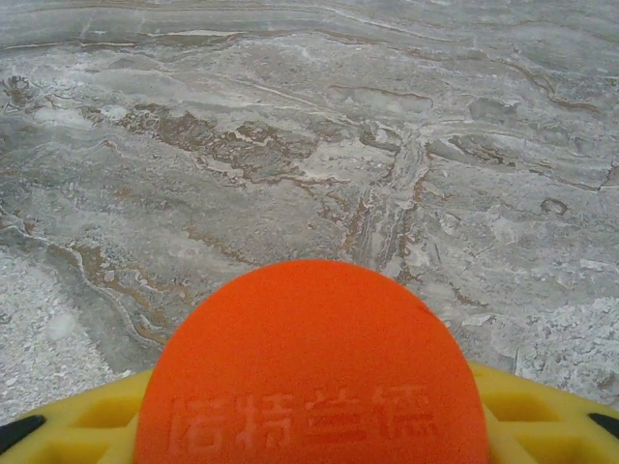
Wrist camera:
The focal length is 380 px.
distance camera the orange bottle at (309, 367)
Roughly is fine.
About 2 in.

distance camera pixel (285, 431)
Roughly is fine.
About 2 in.

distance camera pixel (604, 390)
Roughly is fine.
About 6 in.

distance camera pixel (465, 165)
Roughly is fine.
About 9 in.

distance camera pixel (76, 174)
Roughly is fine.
About 8 in.

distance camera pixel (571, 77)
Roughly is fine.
About 10 in.

